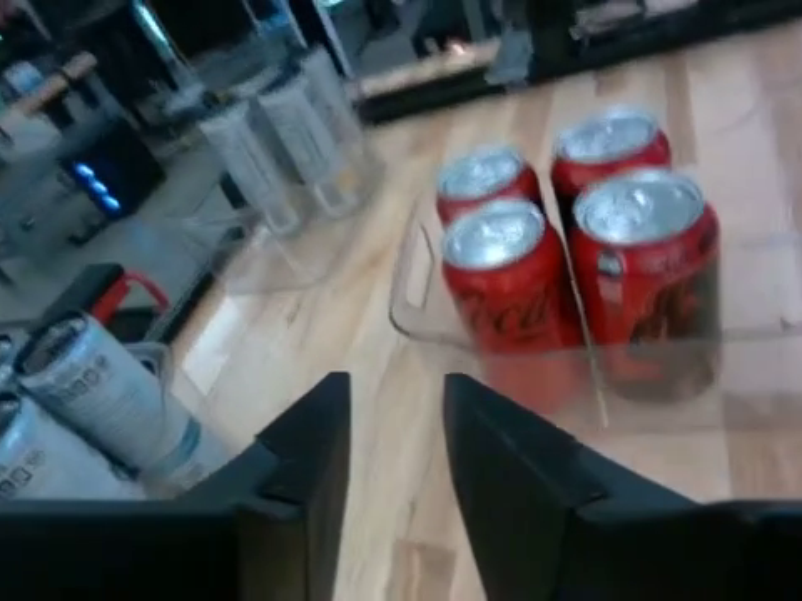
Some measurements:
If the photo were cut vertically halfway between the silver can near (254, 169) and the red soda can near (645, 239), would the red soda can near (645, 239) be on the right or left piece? right
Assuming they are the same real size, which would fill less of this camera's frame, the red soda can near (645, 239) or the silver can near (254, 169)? the silver can
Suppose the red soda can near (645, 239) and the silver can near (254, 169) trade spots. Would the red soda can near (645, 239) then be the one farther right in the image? no
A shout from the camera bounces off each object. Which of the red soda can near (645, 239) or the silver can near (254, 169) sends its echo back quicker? the red soda can
